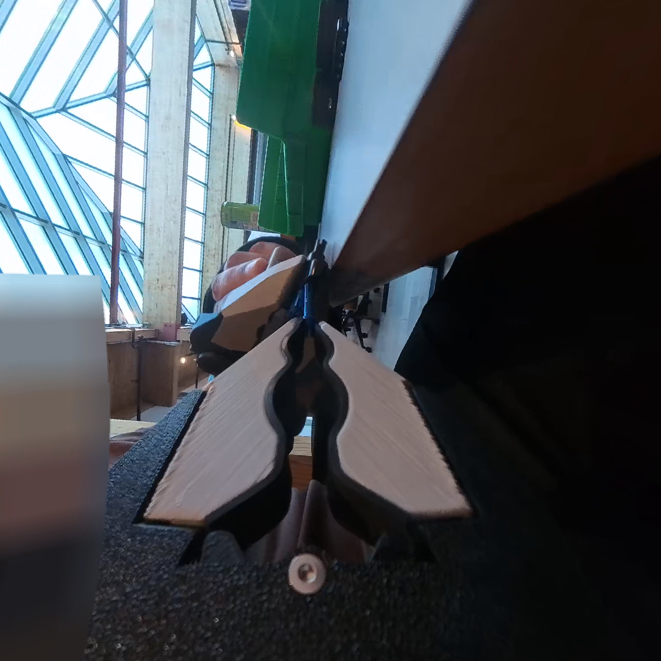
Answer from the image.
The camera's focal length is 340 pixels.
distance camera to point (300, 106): 0.387 m
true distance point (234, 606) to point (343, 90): 0.273 m
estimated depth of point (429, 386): 0.291 m
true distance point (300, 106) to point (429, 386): 0.327 m
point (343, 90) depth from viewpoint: 0.235 m
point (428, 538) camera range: 0.059 m
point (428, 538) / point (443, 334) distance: 0.258 m
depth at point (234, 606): 0.044 m
